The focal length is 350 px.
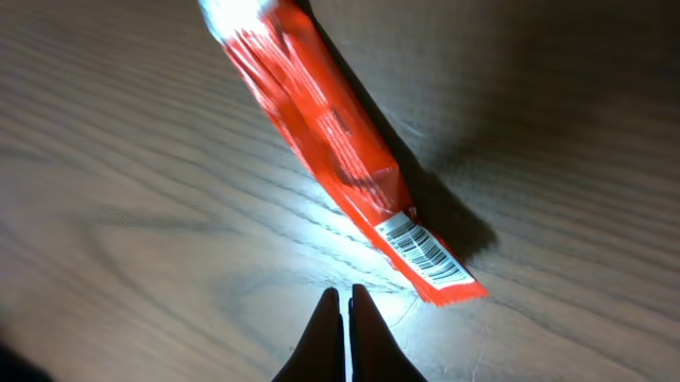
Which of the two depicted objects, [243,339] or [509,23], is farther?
[243,339]

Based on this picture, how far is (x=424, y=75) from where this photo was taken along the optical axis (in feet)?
0.363

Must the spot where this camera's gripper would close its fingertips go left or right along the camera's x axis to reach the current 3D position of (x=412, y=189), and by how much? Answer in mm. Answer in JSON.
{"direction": "right", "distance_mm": 27}

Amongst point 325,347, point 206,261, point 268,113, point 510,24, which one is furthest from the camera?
point 206,261

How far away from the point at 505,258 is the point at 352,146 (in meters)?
0.067

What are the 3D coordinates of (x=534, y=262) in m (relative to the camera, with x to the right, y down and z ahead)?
(0.068, 0.025, 0.118)

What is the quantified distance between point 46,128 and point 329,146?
0.160 meters

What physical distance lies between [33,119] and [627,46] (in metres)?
0.250

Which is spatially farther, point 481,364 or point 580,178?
point 481,364

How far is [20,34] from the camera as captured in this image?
0.527 ft

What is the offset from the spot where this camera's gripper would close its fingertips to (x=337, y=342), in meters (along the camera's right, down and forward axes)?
(0.000, -0.006, -0.029)

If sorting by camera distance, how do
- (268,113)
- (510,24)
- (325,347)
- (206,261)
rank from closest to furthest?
(325,347)
(510,24)
(268,113)
(206,261)

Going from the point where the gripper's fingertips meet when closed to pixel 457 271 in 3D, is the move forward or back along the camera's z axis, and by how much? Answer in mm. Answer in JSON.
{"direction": "forward", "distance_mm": 24}

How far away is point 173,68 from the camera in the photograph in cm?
14.0

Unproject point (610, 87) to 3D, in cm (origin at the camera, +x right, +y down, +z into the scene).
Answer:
(7.7, -2.9, 9.6)

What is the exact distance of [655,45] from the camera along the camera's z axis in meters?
0.090

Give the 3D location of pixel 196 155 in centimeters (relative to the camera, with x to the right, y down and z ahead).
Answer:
(-6.1, -1.5, 15.0)

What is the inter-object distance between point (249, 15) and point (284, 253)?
0.308 ft

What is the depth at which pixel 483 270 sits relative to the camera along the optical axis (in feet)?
0.410

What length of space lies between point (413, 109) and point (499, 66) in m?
0.028

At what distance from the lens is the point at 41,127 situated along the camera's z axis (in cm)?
17.6

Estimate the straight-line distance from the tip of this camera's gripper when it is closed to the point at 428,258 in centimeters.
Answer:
4.0

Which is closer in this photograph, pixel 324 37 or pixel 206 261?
pixel 324 37

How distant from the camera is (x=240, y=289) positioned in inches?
6.63

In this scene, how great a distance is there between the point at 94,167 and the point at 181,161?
0.186 ft

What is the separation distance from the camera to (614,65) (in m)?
0.094

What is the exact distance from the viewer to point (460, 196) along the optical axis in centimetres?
11.9
